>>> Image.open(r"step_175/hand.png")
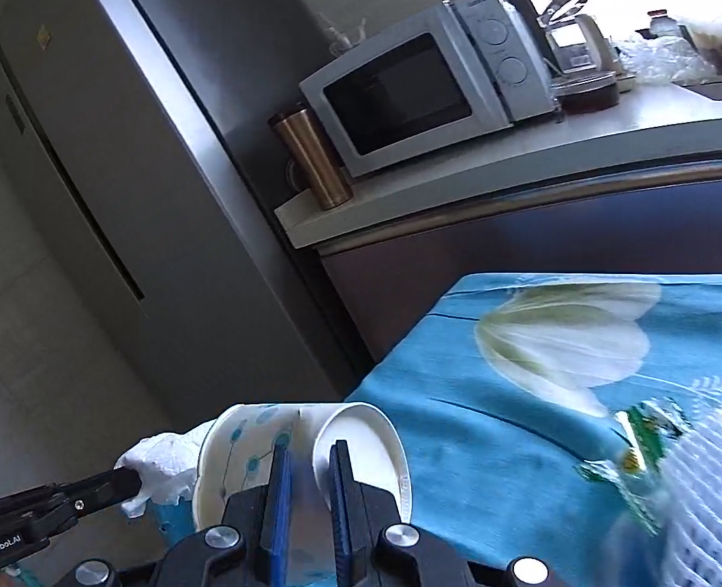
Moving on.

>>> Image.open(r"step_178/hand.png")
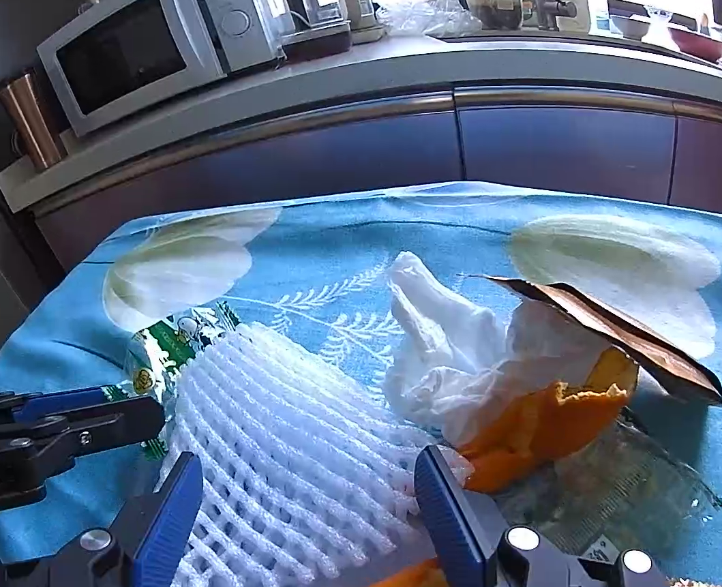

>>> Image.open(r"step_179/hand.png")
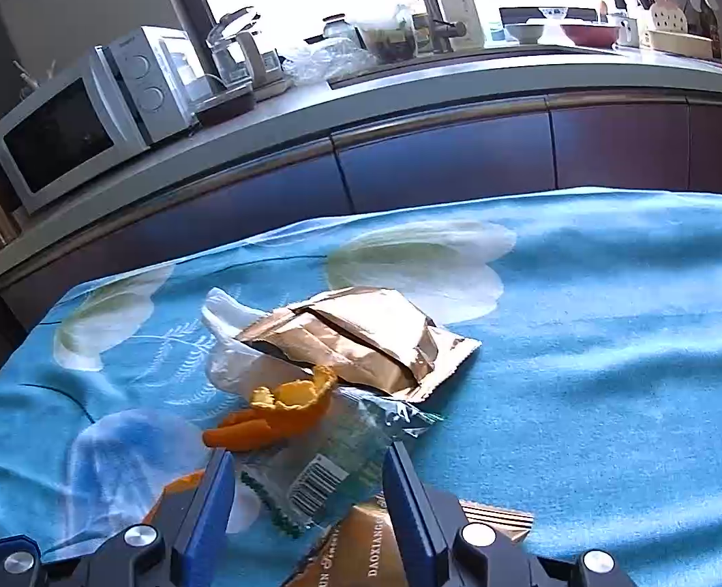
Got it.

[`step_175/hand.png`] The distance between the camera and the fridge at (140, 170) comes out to 738 millimeters.
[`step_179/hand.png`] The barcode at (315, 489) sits 149 millimeters from the camera.
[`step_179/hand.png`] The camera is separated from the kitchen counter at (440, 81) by 543 millimeters.
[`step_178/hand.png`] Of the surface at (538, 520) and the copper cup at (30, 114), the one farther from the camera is the copper cup at (30, 114).
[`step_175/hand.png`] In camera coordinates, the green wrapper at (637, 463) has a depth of 161 millimeters.
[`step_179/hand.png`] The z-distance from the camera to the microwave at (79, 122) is 658 millimeters.
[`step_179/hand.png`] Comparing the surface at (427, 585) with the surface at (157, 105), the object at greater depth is the surface at (157, 105).
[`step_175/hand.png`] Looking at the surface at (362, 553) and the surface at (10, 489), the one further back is the surface at (10, 489).
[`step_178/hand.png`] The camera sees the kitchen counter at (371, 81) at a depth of 477 millimeters.
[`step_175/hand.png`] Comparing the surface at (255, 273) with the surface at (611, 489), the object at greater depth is the surface at (255, 273).
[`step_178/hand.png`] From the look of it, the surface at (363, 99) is 496 millimeters from the camera.
